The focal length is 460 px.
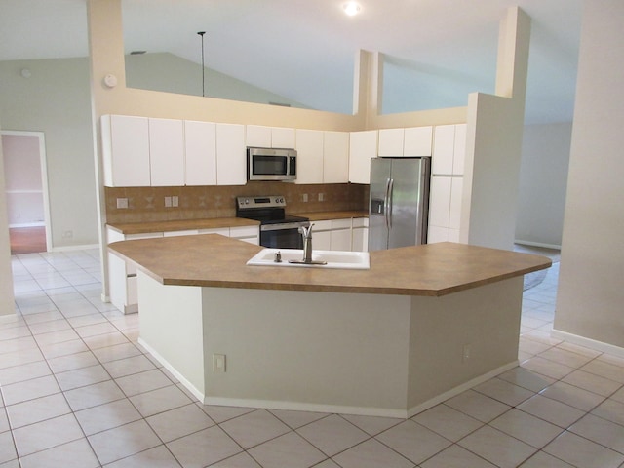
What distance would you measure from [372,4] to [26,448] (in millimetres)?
4872

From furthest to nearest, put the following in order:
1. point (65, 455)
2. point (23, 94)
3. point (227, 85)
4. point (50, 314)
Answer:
1. point (227, 85)
2. point (23, 94)
3. point (50, 314)
4. point (65, 455)

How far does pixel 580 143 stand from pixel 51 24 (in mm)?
5647

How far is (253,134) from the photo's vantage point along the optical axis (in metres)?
5.32

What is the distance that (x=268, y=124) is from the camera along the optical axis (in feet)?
19.0

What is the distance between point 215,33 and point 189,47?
1.21 meters

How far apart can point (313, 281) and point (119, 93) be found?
138 inches

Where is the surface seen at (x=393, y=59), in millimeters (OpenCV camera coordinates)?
(1136, -2428, 6414)

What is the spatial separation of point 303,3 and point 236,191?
7.50 feet

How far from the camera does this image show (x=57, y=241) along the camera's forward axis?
772 cm

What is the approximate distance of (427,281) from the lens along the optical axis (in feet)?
8.25

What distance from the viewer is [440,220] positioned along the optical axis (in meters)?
5.02

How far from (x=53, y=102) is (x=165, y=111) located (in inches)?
139

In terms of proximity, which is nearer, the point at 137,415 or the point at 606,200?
the point at 137,415

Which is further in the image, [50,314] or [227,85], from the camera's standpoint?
[227,85]

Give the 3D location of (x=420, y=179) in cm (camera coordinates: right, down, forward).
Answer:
(121, -60, 512)

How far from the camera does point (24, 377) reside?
3230 mm

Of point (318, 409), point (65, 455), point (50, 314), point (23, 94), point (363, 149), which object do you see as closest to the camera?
point (65, 455)

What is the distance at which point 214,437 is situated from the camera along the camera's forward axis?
2.50 metres

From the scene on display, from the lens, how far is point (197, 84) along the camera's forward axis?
28.9 ft

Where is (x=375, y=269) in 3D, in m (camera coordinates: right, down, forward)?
(0.38, 0.21, 2.77)

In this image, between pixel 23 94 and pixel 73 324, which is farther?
pixel 23 94

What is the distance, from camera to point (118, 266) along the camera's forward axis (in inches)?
180
